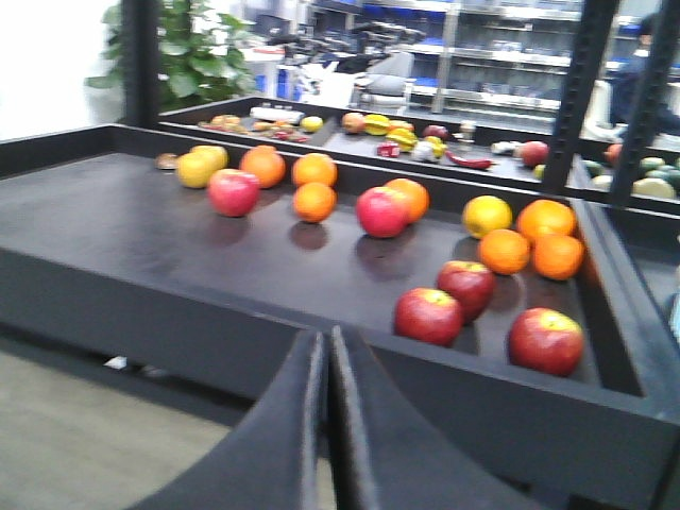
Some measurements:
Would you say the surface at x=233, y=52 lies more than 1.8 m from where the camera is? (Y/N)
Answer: Y
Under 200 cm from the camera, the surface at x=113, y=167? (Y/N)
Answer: Y
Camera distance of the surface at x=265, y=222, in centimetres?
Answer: Approx. 98.7 cm
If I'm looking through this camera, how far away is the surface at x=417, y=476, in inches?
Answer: Approx. 2.5 in
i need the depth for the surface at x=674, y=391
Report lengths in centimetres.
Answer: Approx. 47.6 cm
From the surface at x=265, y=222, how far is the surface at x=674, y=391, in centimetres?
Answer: Approx. 68.7 cm
